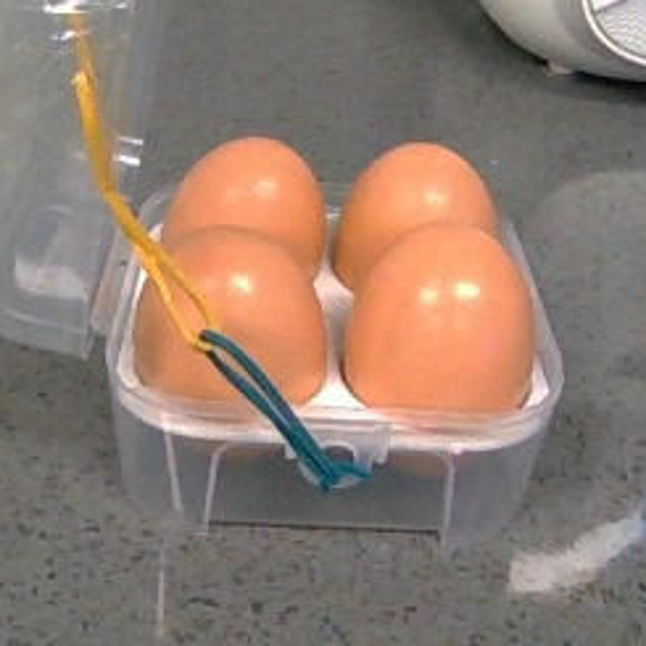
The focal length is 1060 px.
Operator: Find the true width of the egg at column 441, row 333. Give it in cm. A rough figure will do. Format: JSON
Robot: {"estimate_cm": 4}
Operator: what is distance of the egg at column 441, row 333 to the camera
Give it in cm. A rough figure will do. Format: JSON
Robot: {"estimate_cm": 22}
